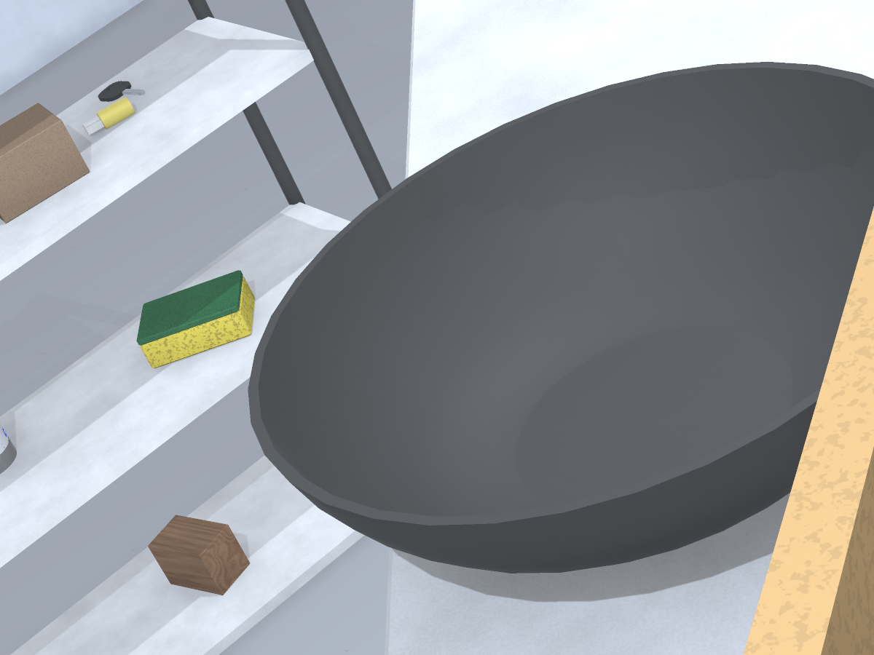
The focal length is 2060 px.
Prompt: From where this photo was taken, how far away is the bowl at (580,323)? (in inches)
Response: In this image, the depth of the bowl at (580,323) is roughly 24.0 inches.

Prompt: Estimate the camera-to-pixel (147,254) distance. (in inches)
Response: Relative to the camera, pixel (147,254) sits at a depth of 99.0 inches.

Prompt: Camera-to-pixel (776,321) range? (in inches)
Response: Measured from the camera, pixel (776,321) is 22.7 inches away.

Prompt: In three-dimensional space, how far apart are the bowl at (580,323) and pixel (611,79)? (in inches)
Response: A string stretched from the bowl at (580,323) to pixel (611,79) would measure 6.3 inches.

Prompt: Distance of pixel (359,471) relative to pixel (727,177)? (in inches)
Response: The vector from pixel (727,177) to pixel (359,471) has a length of 5.6 inches.

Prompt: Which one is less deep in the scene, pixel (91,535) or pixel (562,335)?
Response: Between pixel (91,535) and pixel (562,335), the one closer to the camera is pixel (562,335).

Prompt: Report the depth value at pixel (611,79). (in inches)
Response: Pixel (611,79) has a depth from the camera of 29.2 inches.

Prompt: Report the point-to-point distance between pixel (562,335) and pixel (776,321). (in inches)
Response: Straight-line distance, pixel (562,335) to pixel (776,321): 2.6 inches.

